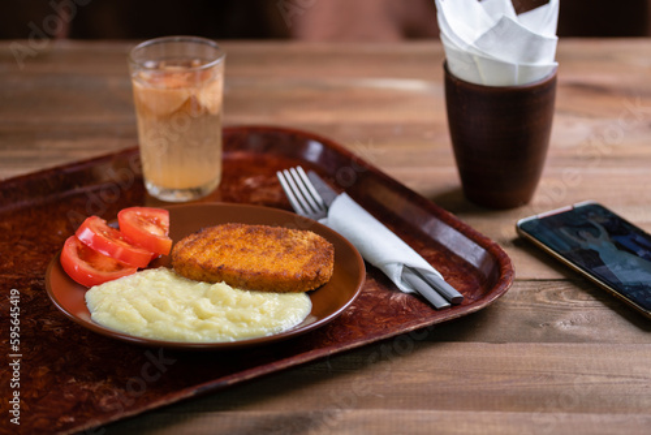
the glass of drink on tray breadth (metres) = 0.065
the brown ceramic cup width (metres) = 0.090
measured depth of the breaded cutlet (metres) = 0.756
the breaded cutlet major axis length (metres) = 0.105
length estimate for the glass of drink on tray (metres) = 0.126
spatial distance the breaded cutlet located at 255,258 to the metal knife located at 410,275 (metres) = 0.105
